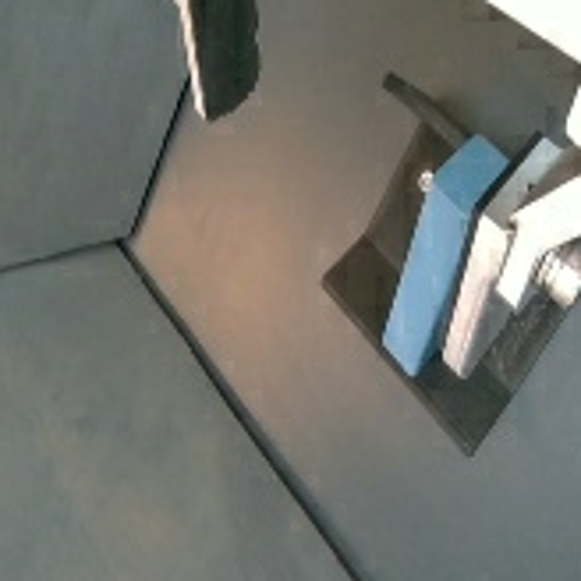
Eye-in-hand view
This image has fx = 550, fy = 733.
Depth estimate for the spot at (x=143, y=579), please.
38.4 cm
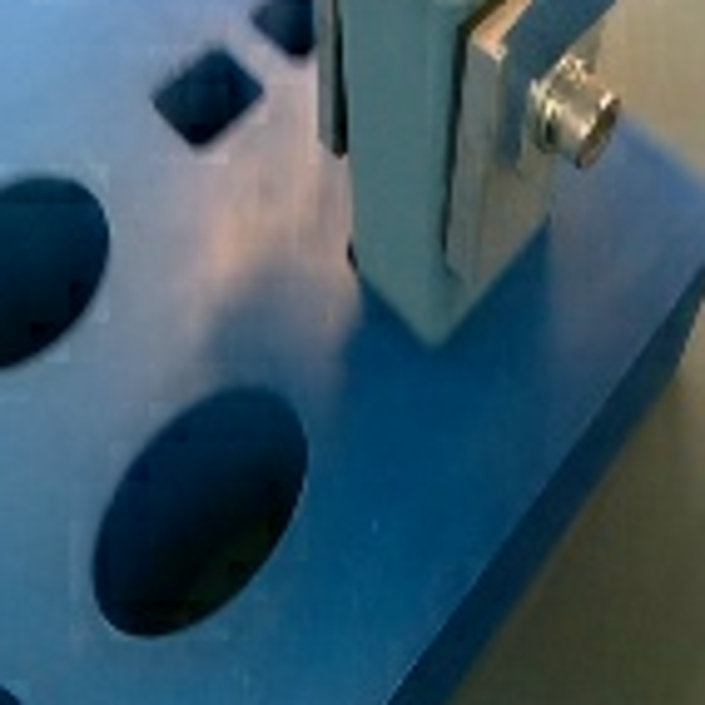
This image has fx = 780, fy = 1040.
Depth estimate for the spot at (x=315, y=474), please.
15.4 cm
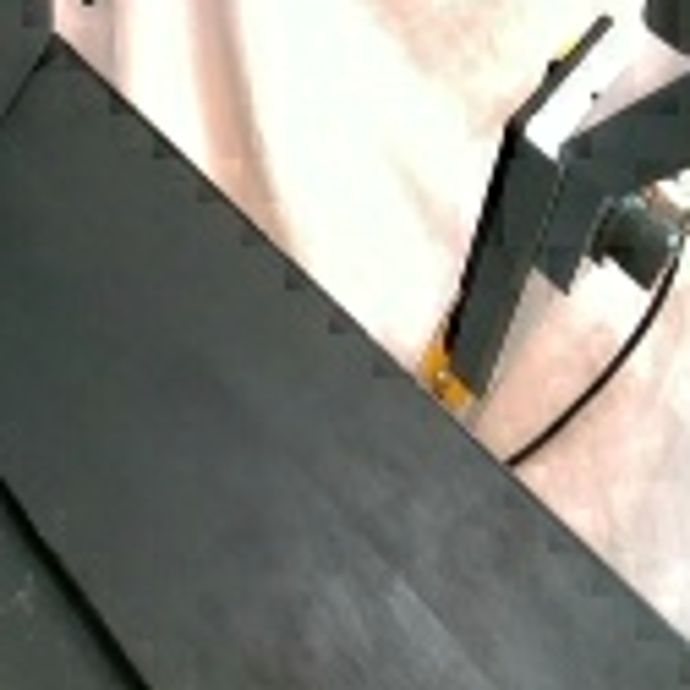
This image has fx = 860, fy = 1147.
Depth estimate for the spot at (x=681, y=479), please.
50.7 cm
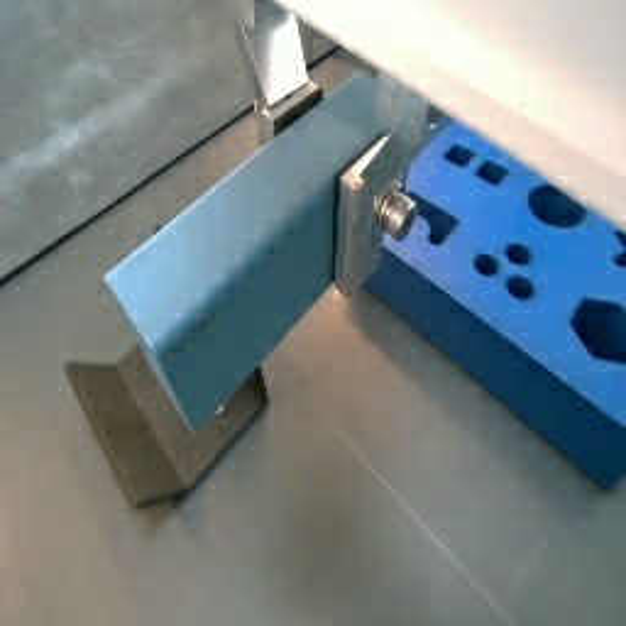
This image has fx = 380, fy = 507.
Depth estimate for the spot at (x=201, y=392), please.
11.5 cm
